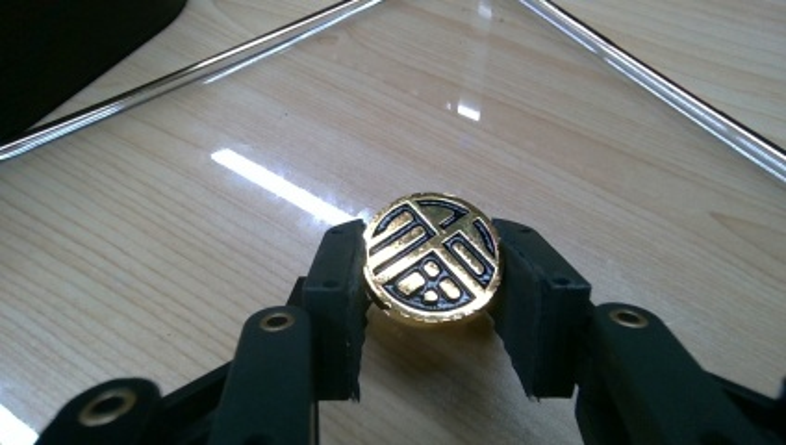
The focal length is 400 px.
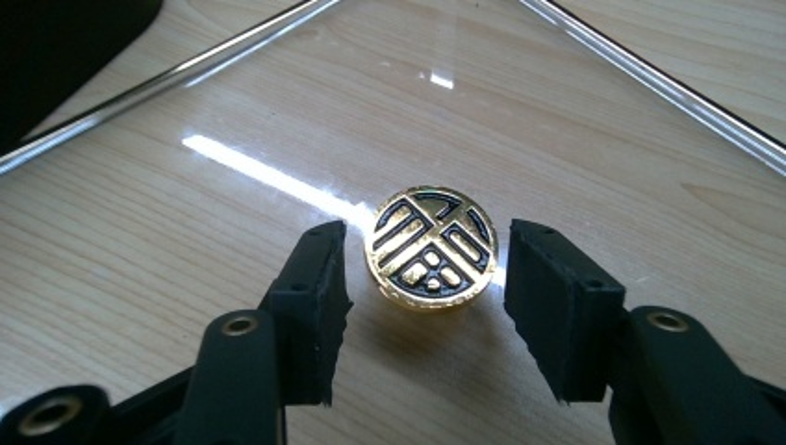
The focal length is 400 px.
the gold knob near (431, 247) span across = 30 millimeters
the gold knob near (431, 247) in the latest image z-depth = 92 millimeters
